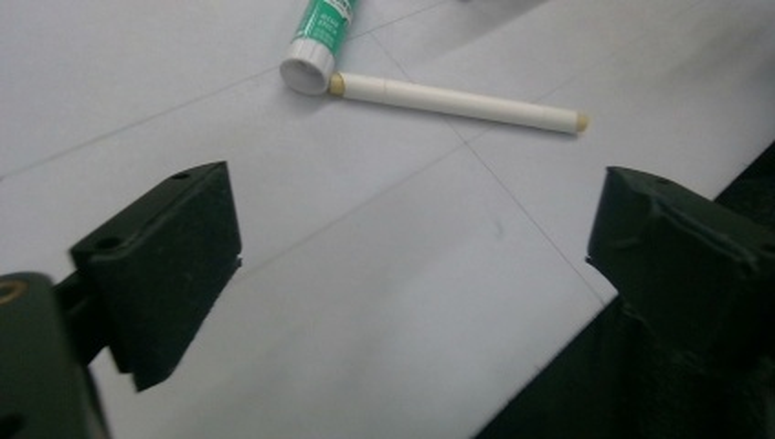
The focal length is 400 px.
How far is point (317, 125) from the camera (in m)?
0.20
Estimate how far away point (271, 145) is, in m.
0.20
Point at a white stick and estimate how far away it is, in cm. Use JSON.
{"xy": [381, 90], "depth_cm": 21.3}
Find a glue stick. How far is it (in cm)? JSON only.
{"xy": [311, 59], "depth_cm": 19.1}
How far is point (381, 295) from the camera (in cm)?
17.5
